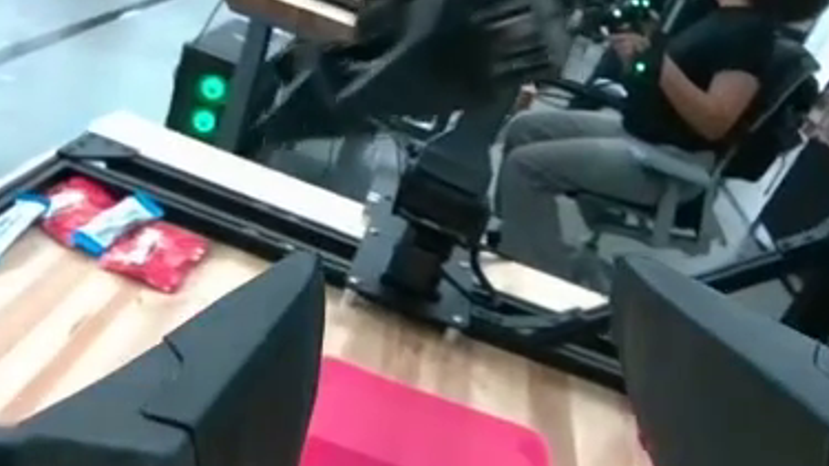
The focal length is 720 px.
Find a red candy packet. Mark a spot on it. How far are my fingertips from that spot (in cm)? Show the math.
Where the fingertips would meet: pixel (477, 290), depth ≈ 11.0 cm
Red candy packet: pixel (158, 250), depth ≈ 65.8 cm
Forward = object depth - fingertip depth = 65.8 - 11.0 = 54.8 cm
Right of the fingertips ≈ -24.3 cm
Down from the fingertips ≈ 6.0 cm
Straight-line distance = sqrt(forward^2 + right^2 + down^2) = sqrt(54.8^2 + (-24.3)^2 + 6.0^2) = 60.2 cm
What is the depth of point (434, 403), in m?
0.517
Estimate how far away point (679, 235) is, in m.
2.176
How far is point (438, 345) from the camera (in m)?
0.682
